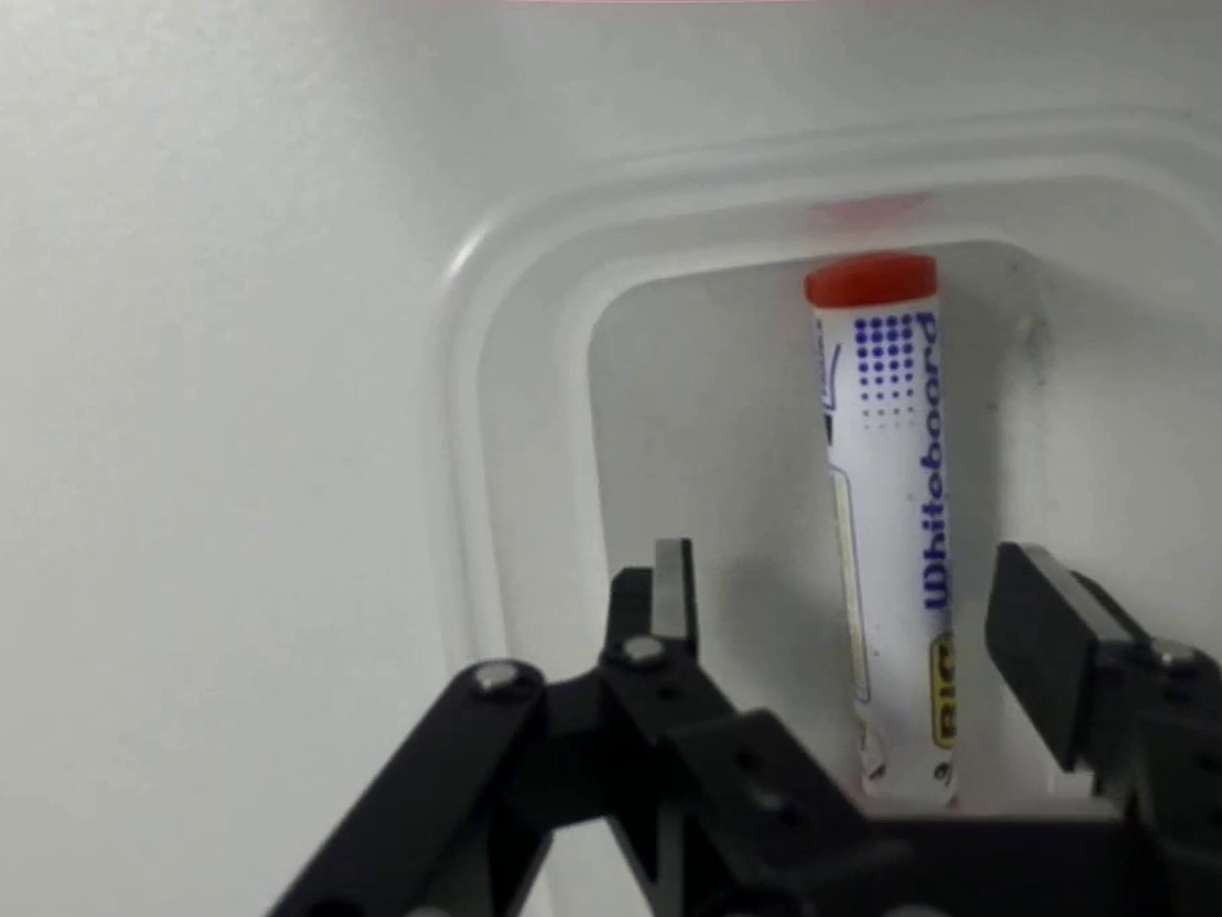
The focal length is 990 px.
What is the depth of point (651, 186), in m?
0.17
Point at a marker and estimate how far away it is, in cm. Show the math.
Pixel: (893, 510)
Edge pixels: (837, 535), (948, 529)
Span in the image = √((948 - 837)² + (535 - 529)²) = 111 px
True span ≈ 1.8 cm
Depth = focal length × true span / span in the image = 990 × 1.8 / 111 = 16.1 cm
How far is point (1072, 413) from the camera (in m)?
0.18
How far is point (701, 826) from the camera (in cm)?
10.1
